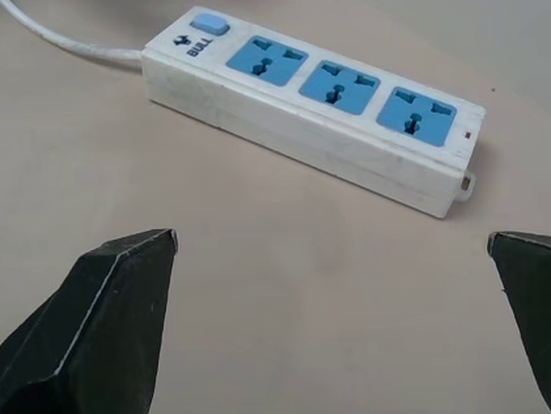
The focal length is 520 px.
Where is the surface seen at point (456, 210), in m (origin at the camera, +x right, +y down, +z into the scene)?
(0.096, 0.002, 0.270)

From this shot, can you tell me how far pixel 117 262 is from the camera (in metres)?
0.075

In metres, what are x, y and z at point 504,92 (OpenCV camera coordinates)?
(0.155, -0.078, 0.341)

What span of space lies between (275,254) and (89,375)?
0.589 ft

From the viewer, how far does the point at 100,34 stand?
0.339 m

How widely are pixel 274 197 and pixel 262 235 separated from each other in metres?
0.026

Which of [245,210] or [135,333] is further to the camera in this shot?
[245,210]

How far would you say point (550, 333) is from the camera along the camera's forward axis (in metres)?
0.082

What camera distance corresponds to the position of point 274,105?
262mm

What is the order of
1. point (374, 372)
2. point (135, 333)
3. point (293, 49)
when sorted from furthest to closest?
point (293, 49), point (374, 372), point (135, 333)

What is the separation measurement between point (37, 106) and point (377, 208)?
19.7 cm

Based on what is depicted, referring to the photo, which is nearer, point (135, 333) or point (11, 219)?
point (135, 333)

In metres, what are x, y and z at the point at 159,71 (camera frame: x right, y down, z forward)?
(-0.063, -0.073, 0.279)

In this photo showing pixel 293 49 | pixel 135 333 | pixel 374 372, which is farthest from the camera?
pixel 293 49

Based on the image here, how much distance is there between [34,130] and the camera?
0.280 meters

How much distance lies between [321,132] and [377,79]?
48 millimetres

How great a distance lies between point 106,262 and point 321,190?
0.663 ft

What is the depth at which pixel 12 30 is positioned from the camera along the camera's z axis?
13.14 inches

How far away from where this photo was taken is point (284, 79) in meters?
0.270

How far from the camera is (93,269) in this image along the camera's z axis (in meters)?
0.074

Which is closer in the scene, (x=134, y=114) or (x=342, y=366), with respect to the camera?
(x=342, y=366)

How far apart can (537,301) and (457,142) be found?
178 millimetres

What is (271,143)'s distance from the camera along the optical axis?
0.281 meters
